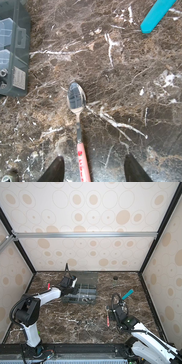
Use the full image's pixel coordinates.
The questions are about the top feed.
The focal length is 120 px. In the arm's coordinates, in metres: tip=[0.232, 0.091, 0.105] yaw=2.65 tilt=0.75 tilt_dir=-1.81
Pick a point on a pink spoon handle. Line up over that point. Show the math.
Pink spoon handle: at (81, 163)
Where the gripper would land: (107, 145)
Gap right in the picture ≈ -0.038 m
Gap up in the picture ≈ -0.023 m
Picture right, in the arm's axes = (cos(yaw), sin(yaw)) = (cos(2.65), sin(2.65)) = (-0.882, 0.472)
Picture up, in the arm's axes = (-sin(yaw), cos(yaw)) = (-0.472, -0.882)
Move = gap right × picture right + gap up × picture up = -0.038 × (-0.882, 0.472) + (-0.023) × (-0.472, -0.882) = (0.044, 0.002) m
Target = tip + move = (0.232, 0.091) + (0.044, 0.002) = (0.276, 0.093) m
Length of the move = √(0.044² + 0.002²) = 0.044 m
Lined up to begin with (within 0.02 m)? 0.044 ≥ 0.02, so no
